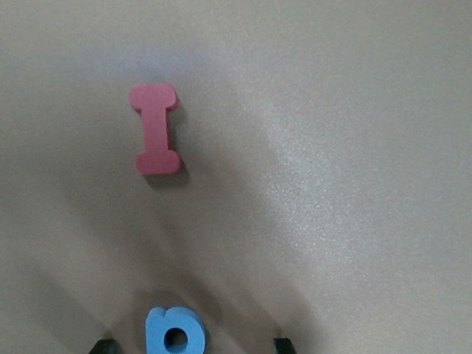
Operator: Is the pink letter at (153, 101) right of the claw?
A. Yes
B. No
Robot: B
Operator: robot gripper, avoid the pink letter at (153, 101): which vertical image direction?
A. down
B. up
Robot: A
